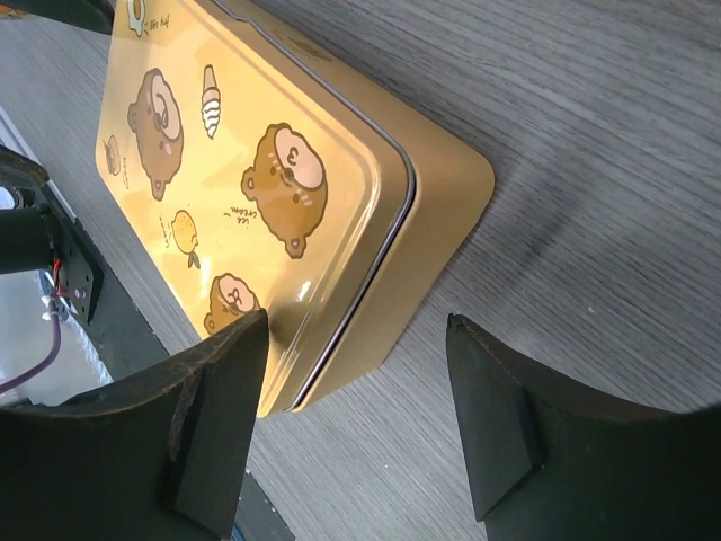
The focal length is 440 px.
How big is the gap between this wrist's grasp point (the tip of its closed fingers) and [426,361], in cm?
5.6

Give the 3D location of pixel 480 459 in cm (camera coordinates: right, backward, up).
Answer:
(2.8, -10.4, -4.5)

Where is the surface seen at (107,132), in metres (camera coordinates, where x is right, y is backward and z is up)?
(-0.134, -0.231, 0.073)

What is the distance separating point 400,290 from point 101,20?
198 millimetres

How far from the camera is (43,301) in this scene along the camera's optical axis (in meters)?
0.510

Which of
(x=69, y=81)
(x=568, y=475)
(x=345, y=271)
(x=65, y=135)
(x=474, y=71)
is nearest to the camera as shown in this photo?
(x=568, y=475)

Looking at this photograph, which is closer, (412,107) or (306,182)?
(306,182)

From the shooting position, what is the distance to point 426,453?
0.654ft

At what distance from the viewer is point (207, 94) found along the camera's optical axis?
160 mm

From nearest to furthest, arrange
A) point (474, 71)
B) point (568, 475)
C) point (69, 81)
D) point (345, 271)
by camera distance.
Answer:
1. point (568, 475)
2. point (345, 271)
3. point (474, 71)
4. point (69, 81)

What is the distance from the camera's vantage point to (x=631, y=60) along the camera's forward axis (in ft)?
0.417

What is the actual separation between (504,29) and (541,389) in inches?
4.87

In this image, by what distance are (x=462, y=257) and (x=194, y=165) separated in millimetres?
111

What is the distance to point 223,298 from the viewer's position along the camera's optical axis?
171 mm

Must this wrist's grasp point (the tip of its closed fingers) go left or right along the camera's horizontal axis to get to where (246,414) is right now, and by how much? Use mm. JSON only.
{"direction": "left", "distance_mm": 30}

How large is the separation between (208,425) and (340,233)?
5.9 cm

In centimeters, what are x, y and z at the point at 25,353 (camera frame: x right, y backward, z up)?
(-47.7, -61.8, -11.8)

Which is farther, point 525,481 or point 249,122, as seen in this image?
point 249,122

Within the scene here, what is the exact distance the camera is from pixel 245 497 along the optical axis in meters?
0.309

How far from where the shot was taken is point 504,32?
148 millimetres

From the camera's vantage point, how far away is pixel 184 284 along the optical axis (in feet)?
0.625

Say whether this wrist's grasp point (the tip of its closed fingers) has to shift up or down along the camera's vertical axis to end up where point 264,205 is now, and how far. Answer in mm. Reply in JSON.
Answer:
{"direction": "up", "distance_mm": 39}

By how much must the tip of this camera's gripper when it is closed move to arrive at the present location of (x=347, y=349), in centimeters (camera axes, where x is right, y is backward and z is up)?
(-0.2, -0.9, -1.1)

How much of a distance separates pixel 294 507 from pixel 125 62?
0.264 metres

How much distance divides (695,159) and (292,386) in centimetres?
14.2

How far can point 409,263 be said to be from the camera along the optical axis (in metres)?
0.144

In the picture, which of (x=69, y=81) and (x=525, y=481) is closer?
(x=525, y=481)
